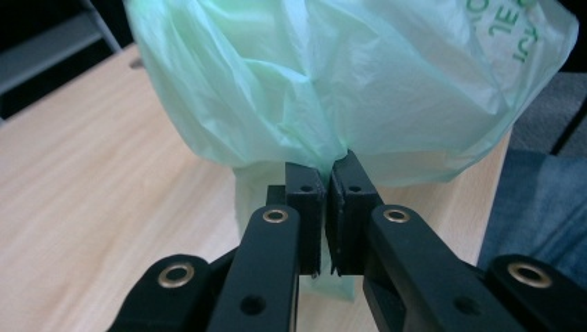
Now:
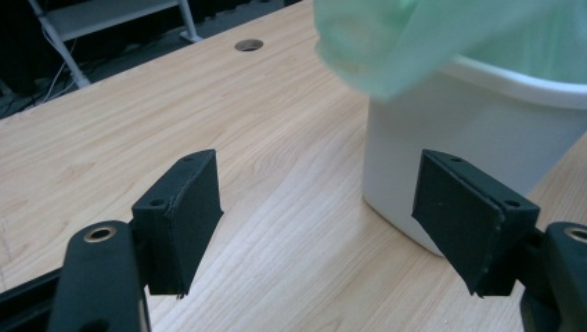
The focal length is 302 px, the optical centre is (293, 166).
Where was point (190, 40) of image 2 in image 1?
hidden
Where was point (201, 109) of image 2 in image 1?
[93, 138]
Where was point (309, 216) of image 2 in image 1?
[197, 218]
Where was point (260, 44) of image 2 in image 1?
hidden
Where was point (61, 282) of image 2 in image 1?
on the gripper
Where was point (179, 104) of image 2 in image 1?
[70, 138]
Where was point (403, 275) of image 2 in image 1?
hidden
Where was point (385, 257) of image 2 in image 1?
hidden
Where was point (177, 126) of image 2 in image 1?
[68, 161]
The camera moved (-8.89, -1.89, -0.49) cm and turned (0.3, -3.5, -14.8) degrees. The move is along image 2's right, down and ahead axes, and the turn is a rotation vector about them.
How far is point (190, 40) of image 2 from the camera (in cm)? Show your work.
In image 1: hidden, so can't triangulate
Estimated depth ≈ 204.4 cm
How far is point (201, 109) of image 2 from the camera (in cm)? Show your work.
In image 1: (93, 138)
Lens distortion: small
Corrected for the turn = (93, 138) rotated by (-0.3, 3.5, 14.8) degrees = (131, 95)
Parallax in x = 131 − 201 = -70 px
Pixels from centre = 131 − 293 = -162 px
Depth = (focal length × move right − pixels from centre × move ahead) / parallax = (302 × (-8.89) − (-162) × (-0.49)) / (-70) = (-2684.78 − 79.38) / (-70) = -2764.16 / (-70) = 39.5 cm
